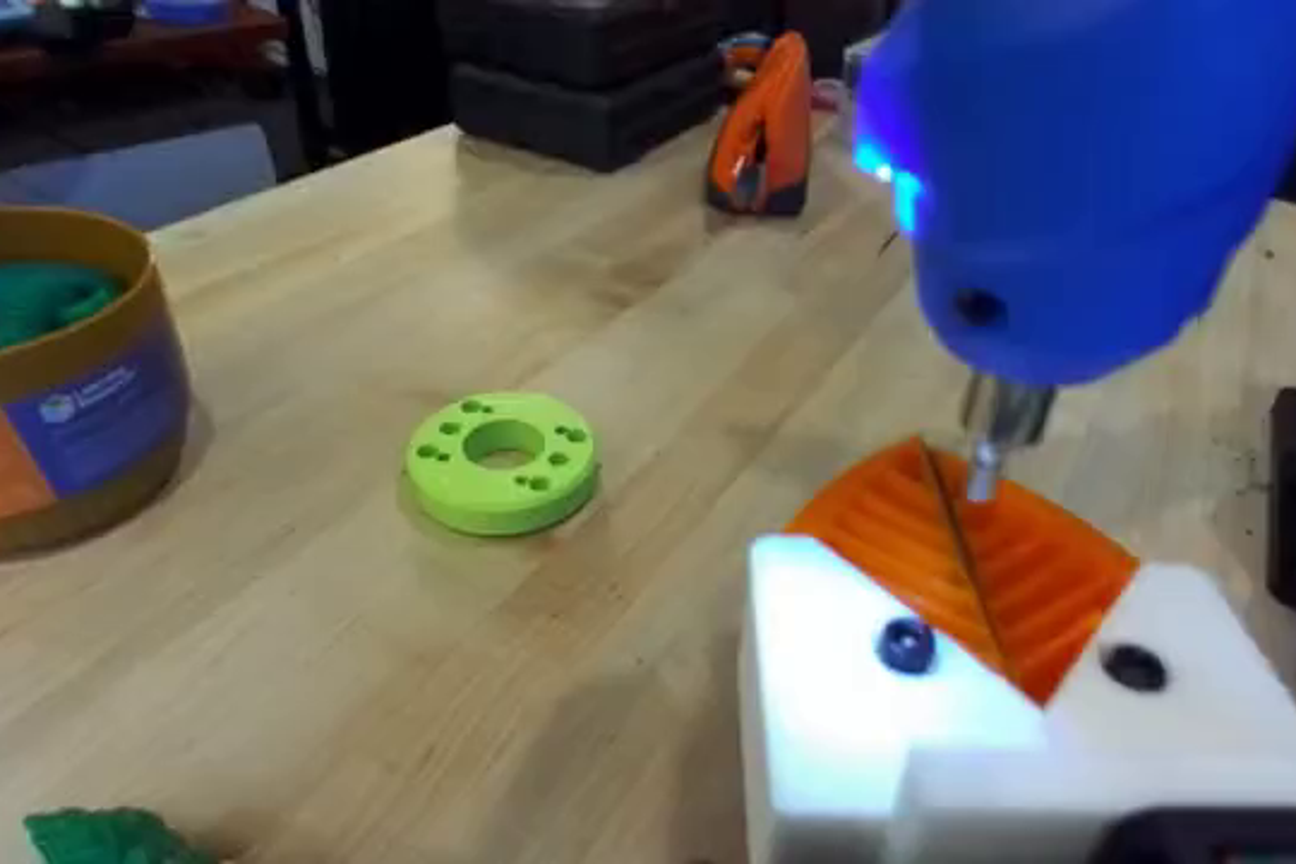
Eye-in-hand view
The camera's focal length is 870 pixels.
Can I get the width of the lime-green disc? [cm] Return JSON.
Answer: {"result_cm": 8.6}
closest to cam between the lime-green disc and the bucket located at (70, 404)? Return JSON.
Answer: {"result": "bucket"}
